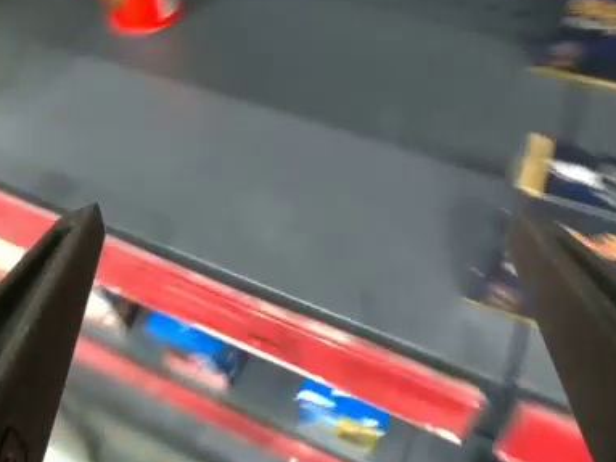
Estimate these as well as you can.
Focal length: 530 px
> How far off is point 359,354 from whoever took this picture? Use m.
0.300 metres
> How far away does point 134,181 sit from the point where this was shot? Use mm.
356 millimetres
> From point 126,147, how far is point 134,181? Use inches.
1.3 inches
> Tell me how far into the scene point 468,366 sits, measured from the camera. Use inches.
11.5 inches
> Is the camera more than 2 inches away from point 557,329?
Yep
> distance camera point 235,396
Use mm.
671 millimetres
